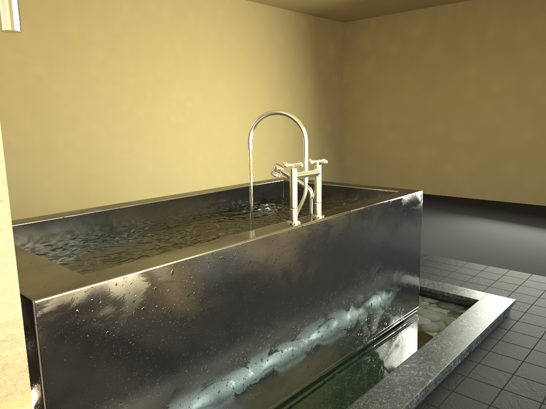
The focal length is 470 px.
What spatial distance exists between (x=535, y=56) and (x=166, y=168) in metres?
4.71

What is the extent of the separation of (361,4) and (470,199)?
3065 millimetres

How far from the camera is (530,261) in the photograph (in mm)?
3794

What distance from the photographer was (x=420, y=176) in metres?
7.09

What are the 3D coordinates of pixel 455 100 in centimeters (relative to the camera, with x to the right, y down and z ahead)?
(254, -135, 659)

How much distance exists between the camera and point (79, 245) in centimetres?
210

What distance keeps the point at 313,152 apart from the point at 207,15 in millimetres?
2704

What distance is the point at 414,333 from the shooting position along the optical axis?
2555mm

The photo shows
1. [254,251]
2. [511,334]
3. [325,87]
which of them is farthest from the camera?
[325,87]

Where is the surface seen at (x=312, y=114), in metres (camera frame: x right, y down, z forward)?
(0.61, -1.28, 7.28)

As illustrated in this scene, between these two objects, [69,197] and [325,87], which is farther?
[325,87]

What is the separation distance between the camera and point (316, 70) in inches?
285

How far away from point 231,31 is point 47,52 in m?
2.34

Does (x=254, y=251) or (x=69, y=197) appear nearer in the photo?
(x=254, y=251)

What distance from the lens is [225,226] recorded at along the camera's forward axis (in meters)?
2.43

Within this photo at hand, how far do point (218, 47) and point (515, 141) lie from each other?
3.98 m

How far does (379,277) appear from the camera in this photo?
2.42 metres

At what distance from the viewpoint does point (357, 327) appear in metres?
2.31

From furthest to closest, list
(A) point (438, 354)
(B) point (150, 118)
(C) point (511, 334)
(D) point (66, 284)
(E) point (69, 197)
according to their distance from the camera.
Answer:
(B) point (150, 118) → (E) point (69, 197) → (C) point (511, 334) → (A) point (438, 354) → (D) point (66, 284)

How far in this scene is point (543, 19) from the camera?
5.74 m

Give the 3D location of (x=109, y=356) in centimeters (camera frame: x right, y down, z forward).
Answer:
(-46, 44, 132)

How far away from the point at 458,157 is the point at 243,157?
3.03 meters
